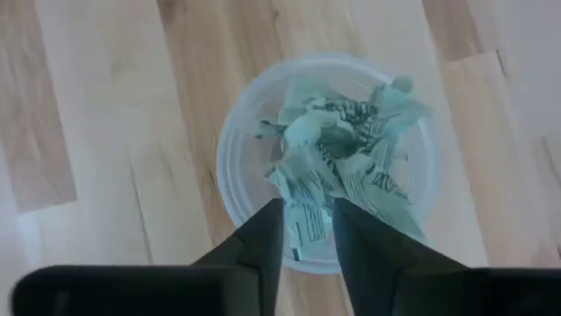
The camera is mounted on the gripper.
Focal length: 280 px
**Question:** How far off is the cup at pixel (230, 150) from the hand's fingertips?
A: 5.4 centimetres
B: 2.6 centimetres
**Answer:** A

